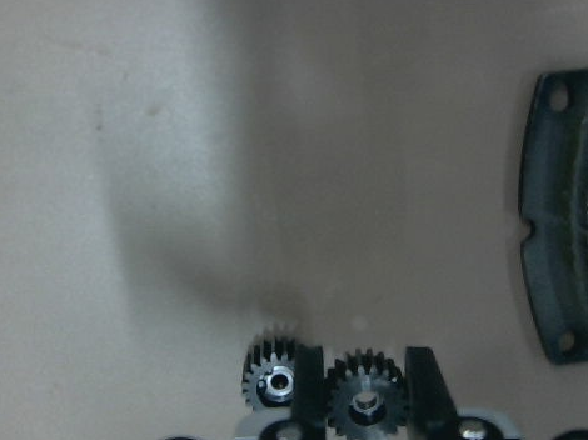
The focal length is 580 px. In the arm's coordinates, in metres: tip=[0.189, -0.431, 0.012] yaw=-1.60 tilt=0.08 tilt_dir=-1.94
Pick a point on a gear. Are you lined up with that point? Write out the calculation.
Gear: at (367, 401)
Spot straight below the gripper: (354, 354)
Error right in the picture ≈ -0.002 m
Error up in the picture ≈ 0.006 m (measured parallel to the ground, though from here the point appears below the landing spot)
Picture right, in the arm's axes = (cos(yaw), sin(yaw)) = (cos(-1.60), sin(-1.60)) = (-0.029, -1.000)
Picture up, in the arm's axes = (-sin(yaw), cos(yaw)) = (1.000, -0.029)
Move = error right × picture right + error up × picture up = -0.002 × (-0.029, -1.000) + 0.006 × (1.000, -0.029) = (0.006, 0.002) m
New position = tip + move = (0.189, -0.431) + (0.006, 0.002) = (0.195, -0.429) m
Distance to move = √(0.006² + 0.002²) = 0.006 m
Lined up (within 0.02 m)? 0.006 < 0.02, so yes
